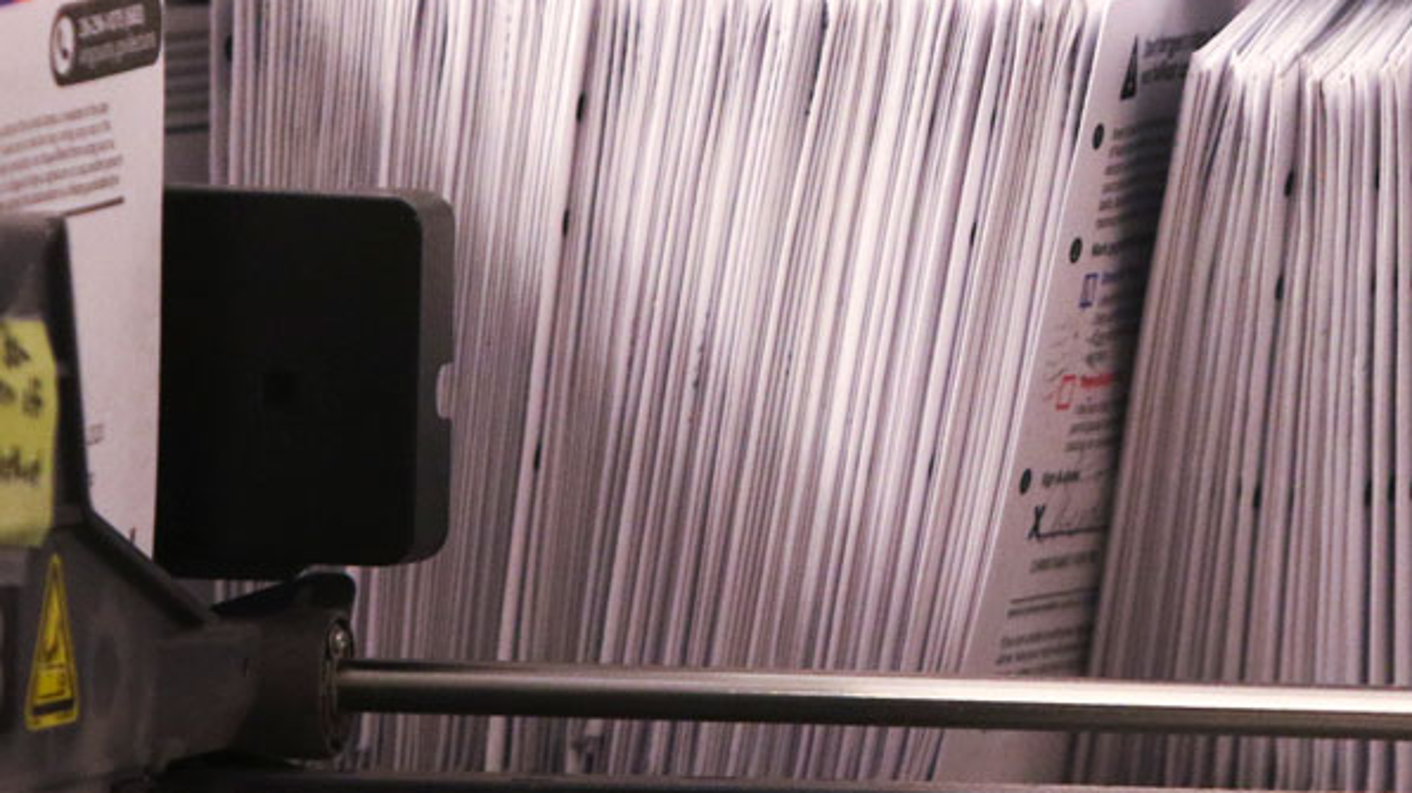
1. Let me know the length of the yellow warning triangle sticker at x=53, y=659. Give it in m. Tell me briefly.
Looks like 0.025 m.
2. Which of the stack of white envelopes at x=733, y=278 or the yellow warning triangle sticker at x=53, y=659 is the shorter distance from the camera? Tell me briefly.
Looks like the yellow warning triangle sticker.
